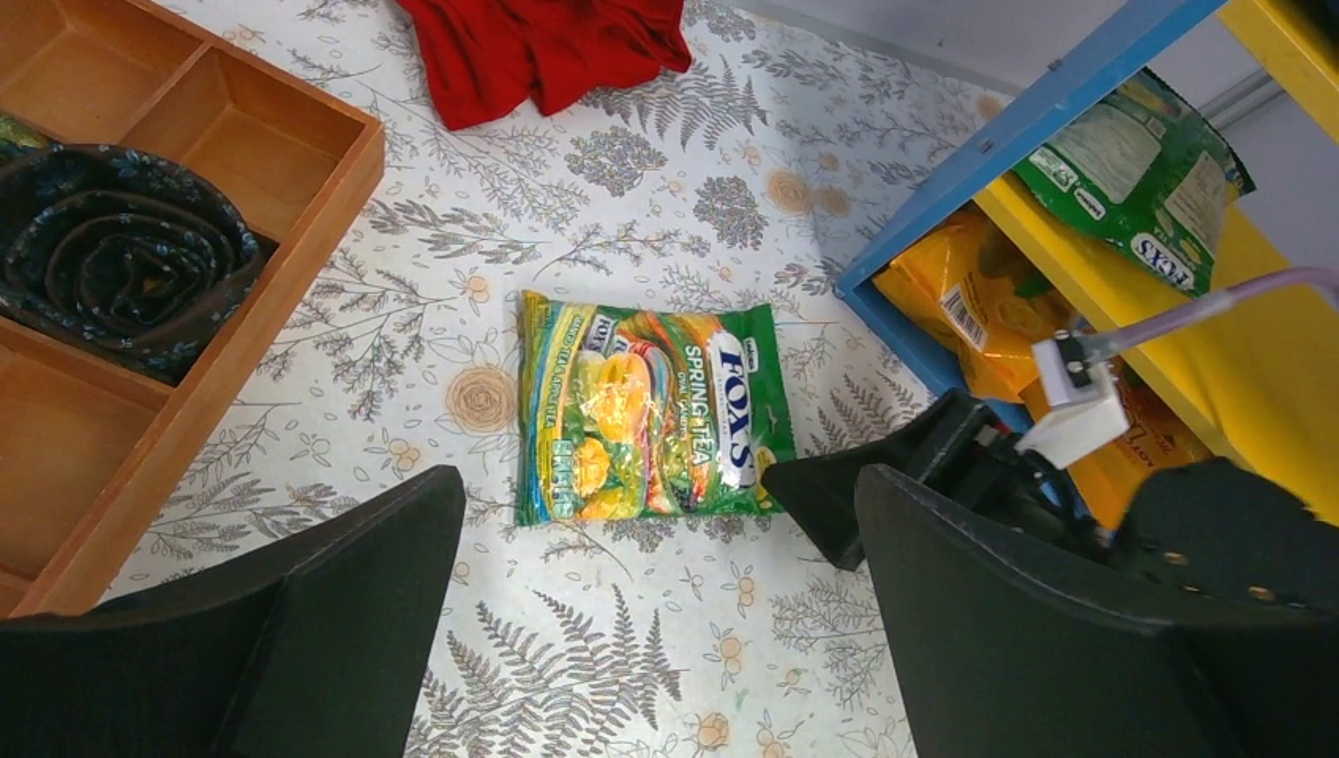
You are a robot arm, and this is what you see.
Q: Looking at this image, is the green candy bag located at [657, 433] narrow enough for a gripper whose fingers open to 110 mm? Answer in JSON.
A: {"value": false}
Q: in this photo, which way does the dark cloth located at [131, 256] have to slide to end up at the yellow board located at [1243, 370]: right or left? Answer in JSON.
A: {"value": "right"}
Q: For moving the dark cloth located at [131, 256] to the yellow board located at [1243, 370], state the direction in the image: up or down. Answer in JSON.
A: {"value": "down"}
Q: Which way along the image's horizontal axis does the green candy bag located at [657, 433] need to go to meet the dark cloth located at [131, 256]? Reply with left or right. Answer in JSON.
A: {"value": "left"}
Q: Vertically in the image, from the dark cloth located at [131, 256] to the green candy bag located at [657, 433]: up or down? Answer in JSON.
A: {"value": "down"}
